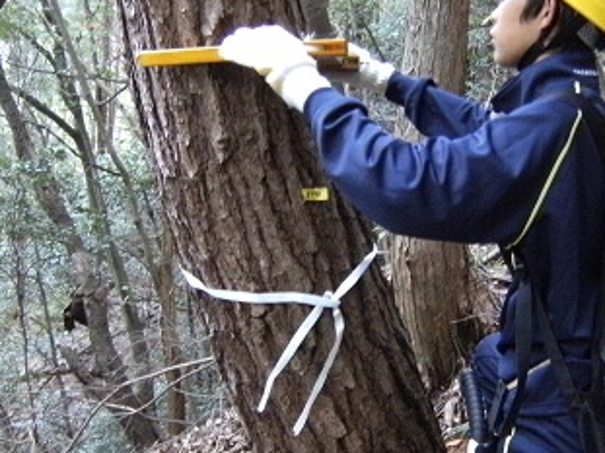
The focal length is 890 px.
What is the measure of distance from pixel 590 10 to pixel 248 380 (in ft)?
4.34

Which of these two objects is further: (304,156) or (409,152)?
(304,156)

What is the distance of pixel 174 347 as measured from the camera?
981cm

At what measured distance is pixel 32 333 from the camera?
14.2 metres

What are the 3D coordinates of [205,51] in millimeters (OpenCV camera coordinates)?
(-235, -427, 2255)

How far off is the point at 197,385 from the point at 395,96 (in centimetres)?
827

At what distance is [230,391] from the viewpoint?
8.36 feet

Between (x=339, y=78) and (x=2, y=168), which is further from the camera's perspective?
(x=2, y=168)

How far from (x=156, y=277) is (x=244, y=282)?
325 inches

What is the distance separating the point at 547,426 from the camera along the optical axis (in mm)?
2401

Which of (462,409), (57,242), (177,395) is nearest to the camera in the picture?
(462,409)

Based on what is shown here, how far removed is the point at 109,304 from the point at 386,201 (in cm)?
1278

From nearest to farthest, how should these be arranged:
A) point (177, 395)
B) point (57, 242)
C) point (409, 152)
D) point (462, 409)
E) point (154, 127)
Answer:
point (409, 152), point (154, 127), point (462, 409), point (177, 395), point (57, 242)

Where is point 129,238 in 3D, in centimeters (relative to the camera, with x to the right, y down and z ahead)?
(-246, 18, 1306)

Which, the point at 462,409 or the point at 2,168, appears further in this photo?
the point at 2,168

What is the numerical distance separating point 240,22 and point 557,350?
3.85ft

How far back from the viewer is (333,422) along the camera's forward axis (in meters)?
2.46

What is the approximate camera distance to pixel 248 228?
237cm

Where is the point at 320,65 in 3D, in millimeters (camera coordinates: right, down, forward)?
(53, -458, 2586)

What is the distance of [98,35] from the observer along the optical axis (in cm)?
1667

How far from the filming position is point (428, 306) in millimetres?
4596

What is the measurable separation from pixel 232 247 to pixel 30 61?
49.7ft

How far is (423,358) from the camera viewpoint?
469cm
